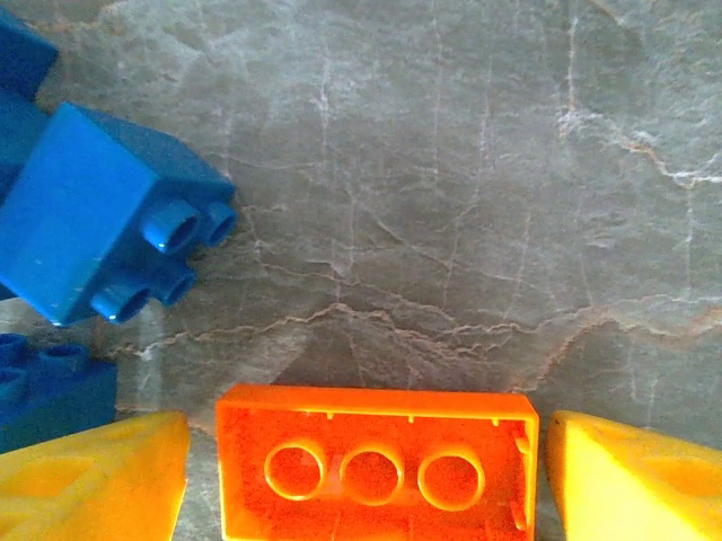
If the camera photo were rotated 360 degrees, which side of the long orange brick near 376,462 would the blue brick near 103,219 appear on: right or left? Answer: Left
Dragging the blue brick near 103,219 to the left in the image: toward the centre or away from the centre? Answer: Away from the centre
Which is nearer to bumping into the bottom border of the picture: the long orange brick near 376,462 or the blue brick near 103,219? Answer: The long orange brick
